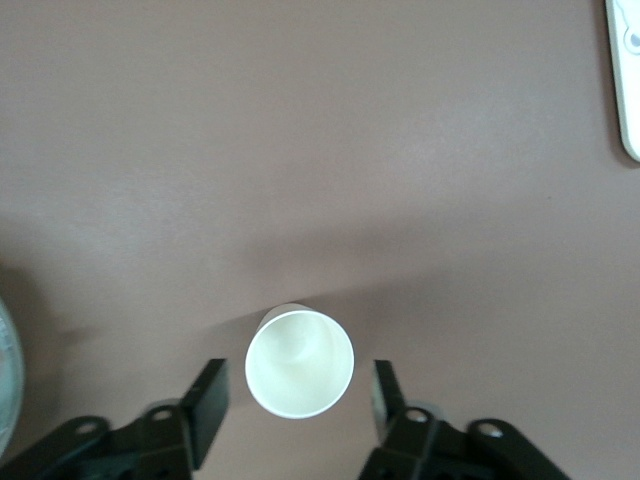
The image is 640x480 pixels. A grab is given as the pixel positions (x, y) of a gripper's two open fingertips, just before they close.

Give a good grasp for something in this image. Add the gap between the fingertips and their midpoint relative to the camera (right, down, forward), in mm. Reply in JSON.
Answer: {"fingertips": [[241, 357], [336, 318]], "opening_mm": 90, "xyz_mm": [-29, 83, 344]}

